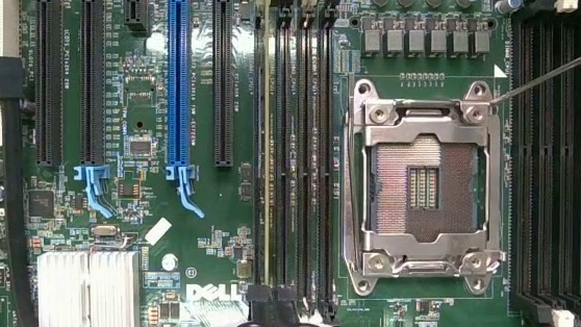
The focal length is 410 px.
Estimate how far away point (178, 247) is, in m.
0.194
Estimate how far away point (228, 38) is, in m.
0.189
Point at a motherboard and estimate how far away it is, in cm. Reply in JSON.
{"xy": [260, 102], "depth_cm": 19.1}
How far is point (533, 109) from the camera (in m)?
0.196
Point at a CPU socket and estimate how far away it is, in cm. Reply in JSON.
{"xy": [422, 179], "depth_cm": 19.3}
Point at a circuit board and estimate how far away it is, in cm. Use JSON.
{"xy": [207, 240], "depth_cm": 19.4}
